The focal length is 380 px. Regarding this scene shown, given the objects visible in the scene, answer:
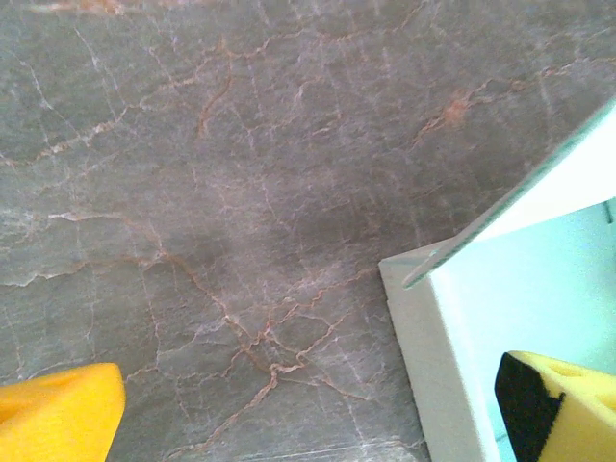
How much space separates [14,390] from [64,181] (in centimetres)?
8.6

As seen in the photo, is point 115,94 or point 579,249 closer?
point 115,94

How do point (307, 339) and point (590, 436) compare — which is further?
point (307, 339)

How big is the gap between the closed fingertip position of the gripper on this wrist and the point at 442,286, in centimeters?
6.5

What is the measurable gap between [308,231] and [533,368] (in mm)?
101

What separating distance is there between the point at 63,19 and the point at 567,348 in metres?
0.278

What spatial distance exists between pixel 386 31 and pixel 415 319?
0.447ft

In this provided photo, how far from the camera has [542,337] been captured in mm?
195

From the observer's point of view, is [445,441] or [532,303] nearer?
[445,441]

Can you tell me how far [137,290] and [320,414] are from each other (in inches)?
3.58

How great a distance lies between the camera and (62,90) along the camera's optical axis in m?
0.141

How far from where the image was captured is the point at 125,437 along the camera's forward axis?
0.455 ft

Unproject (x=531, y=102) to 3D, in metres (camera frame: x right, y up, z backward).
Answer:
(0.125, 0.071, -0.205)

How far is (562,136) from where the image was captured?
21.0 centimetres

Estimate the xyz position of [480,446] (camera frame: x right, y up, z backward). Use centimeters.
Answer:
(6.4, -7.7, -13.5)

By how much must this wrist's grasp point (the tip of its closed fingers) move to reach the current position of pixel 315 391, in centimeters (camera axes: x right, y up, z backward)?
(0.4, -3.3, -6.7)

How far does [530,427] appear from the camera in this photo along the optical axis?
8.1 cm

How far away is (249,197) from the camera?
0.158 m

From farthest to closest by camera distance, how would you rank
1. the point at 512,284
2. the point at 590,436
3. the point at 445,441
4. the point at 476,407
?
1. the point at 512,284
2. the point at 445,441
3. the point at 476,407
4. the point at 590,436

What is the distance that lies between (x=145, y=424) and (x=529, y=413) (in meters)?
0.128

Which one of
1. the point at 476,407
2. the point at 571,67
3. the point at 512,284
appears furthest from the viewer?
the point at 571,67

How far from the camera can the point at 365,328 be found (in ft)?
0.553

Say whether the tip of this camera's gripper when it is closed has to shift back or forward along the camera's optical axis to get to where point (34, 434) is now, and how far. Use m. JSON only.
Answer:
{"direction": "back", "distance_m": 0.027}

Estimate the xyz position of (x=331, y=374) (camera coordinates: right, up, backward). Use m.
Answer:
(0.012, -0.062, -0.163)

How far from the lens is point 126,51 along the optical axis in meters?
0.149

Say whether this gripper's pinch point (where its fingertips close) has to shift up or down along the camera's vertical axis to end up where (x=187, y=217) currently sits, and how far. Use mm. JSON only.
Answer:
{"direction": "up", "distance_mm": 41}

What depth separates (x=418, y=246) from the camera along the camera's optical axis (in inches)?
7.04
